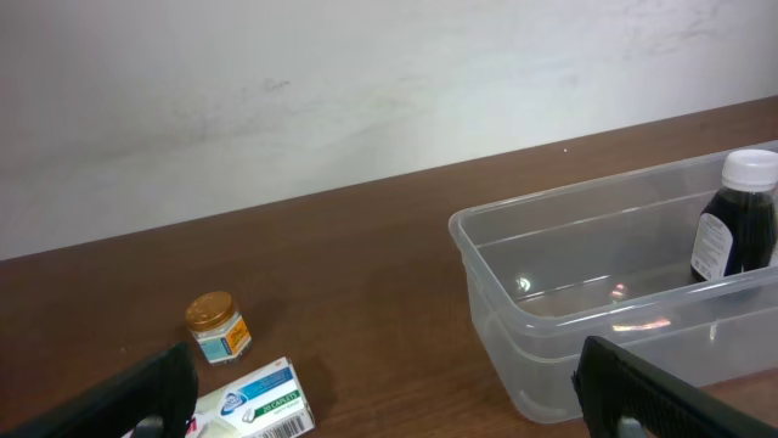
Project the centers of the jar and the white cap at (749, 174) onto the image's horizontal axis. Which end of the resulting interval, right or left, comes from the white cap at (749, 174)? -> Right
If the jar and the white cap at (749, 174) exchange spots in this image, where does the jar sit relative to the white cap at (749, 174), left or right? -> Right
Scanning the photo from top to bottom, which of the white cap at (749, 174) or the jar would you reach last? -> The jar
